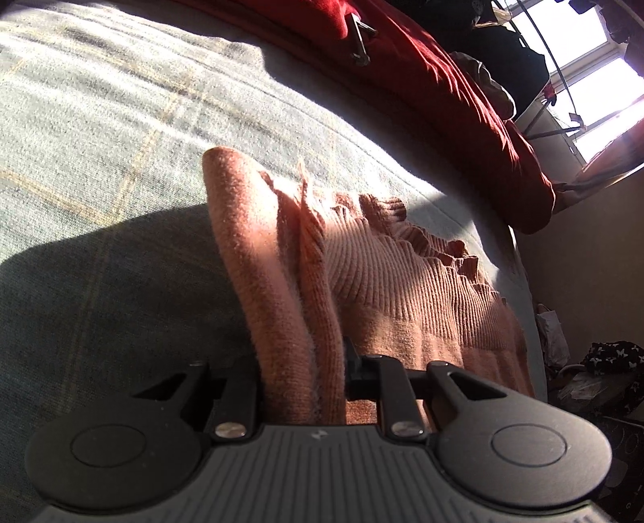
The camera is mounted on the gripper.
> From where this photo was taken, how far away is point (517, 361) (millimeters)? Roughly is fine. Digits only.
342
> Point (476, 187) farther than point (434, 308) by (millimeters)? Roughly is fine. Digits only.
380
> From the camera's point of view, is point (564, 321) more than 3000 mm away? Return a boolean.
False
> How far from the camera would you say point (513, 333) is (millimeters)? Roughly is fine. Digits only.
348
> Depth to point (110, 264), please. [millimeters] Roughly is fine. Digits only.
125
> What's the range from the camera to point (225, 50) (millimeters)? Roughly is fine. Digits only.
254
